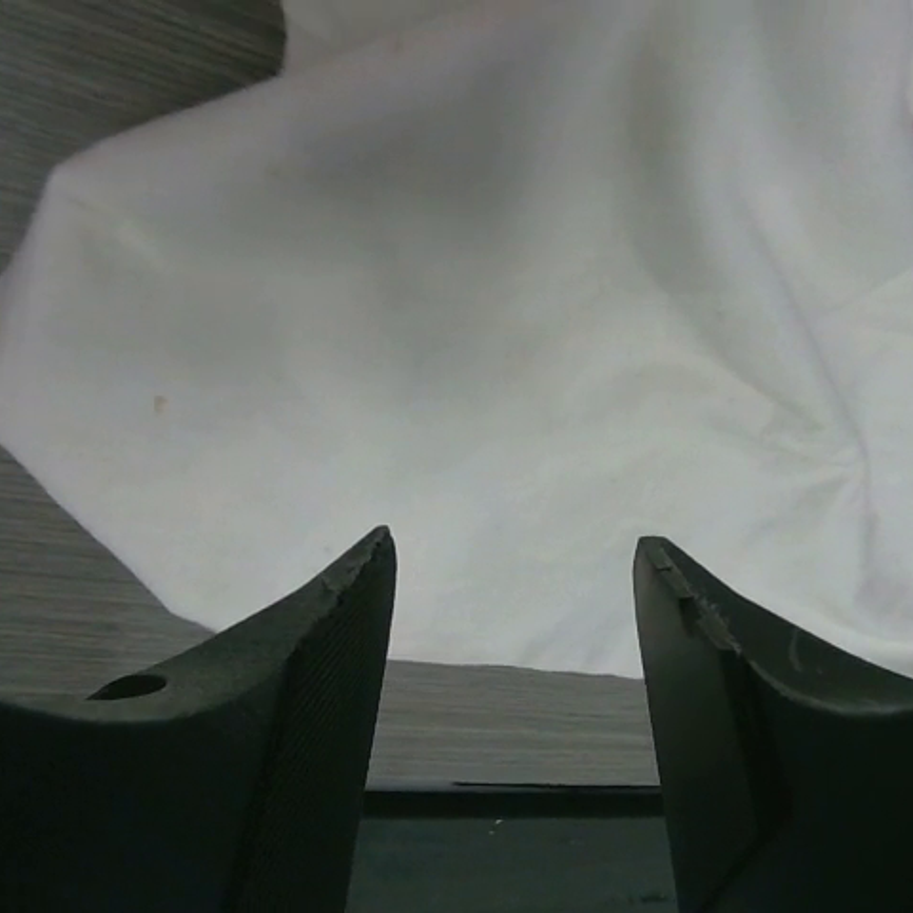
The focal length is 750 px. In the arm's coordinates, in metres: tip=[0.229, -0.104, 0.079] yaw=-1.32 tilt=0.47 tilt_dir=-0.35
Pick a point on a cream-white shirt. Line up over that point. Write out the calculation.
Cream-white shirt: at (497, 322)
Going straight down, the gripper lands at: (453, 412)
Offset right in the picture ≈ 0.013 m
Offset up in the picture ≈ 0.026 m
Picture right, in the arm's axes = (cos(yaw), sin(yaw)) = (cos(-1.32), sin(-1.32)) = (0.248, -0.969)
Picture up, in the arm's axes = (-sin(yaw), cos(yaw)) = (0.969, 0.248)
Move = offset right × picture right + offset up × picture up = 0.013 × (0.248, -0.969) + 0.026 × (0.969, 0.248) = (0.028, -0.006) m
New position = tip + move = (0.229, -0.104) + (0.028, -0.006) = (0.257, -0.110) m
Distance to move = √(0.028² + (-0.006)²) = 0.029 m
Lined up to begin with (within 0.02 m)? 0.029 ≥ 0.02, so no
